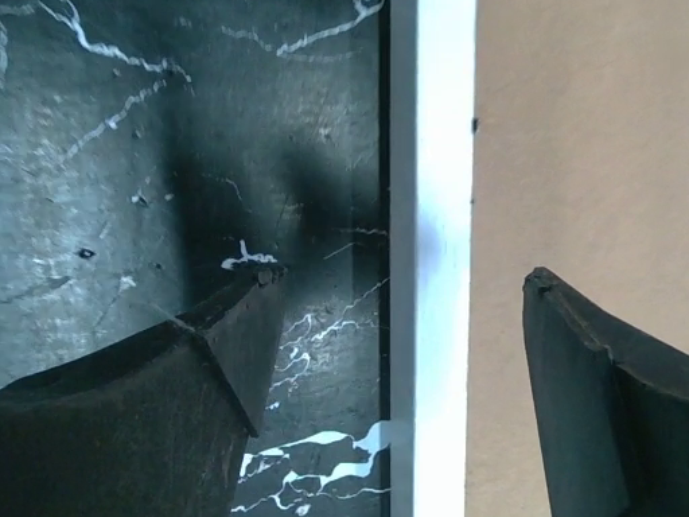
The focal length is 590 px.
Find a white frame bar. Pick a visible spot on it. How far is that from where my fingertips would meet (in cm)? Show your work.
Where the fingertips would meet: pixel (400, 278), depth ≈ 14.9 cm
White frame bar: pixel (432, 11), depth ≈ 17.7 cm
Ahead = object depth - fingertip depth = 17.7 - 14.9 = 2.8 cm
Right of the fingertips ≈ 0.8 cm
Down from the fingertips ≈ -7.8 cm
Total distance = √(ahead² + right² + down²) = √(2.8² + 0.8² + (-7.8)²) = 8.3 cm
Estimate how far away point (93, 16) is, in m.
0.155
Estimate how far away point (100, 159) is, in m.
0.161
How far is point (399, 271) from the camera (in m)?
0.195
